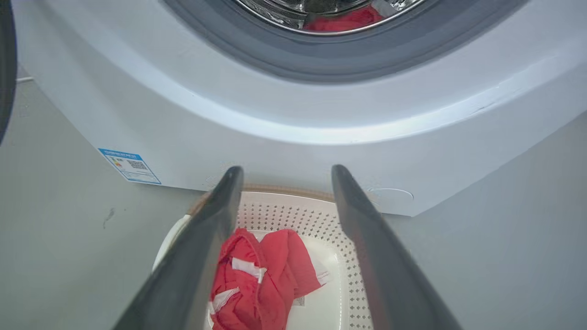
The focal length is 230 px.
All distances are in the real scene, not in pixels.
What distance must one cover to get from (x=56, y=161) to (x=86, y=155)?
67 millimetres

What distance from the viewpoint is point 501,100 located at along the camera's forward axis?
8.79 inches

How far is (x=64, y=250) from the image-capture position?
39.7 centimetres

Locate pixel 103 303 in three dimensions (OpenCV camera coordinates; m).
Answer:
(-0.316, 0.243, 0.362)

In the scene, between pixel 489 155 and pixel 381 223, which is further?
pixel 489 155

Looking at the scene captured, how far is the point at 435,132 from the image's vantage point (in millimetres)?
265

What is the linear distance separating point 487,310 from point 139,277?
671mm

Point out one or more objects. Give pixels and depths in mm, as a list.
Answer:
- blue-edged sticker (129,165): 402 mm

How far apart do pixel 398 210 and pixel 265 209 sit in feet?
0.911

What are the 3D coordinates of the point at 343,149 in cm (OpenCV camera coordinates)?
(7.1, -1.3, 30.8)

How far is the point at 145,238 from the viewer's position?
1.402ft

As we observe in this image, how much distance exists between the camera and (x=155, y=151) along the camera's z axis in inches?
13.81

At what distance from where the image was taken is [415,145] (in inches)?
11.34

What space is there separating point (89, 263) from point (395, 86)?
0.569 metres

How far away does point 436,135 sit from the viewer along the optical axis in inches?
10.64

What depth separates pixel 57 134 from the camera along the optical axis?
519mm

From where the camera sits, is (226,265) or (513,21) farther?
(226,265)

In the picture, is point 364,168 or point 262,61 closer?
point 262,61
